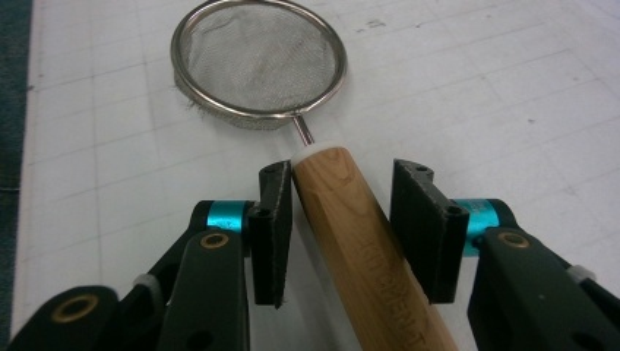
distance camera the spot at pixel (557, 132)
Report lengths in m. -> About 0.128 m.
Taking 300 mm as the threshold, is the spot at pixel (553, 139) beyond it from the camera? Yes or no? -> No.
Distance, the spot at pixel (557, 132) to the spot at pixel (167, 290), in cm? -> Best guess: 15.0 cm.
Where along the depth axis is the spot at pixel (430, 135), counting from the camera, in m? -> 0.128 m, roughly.
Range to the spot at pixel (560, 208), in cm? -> 11.3 cm from the camera.
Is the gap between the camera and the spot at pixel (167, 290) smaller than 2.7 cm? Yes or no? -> No.
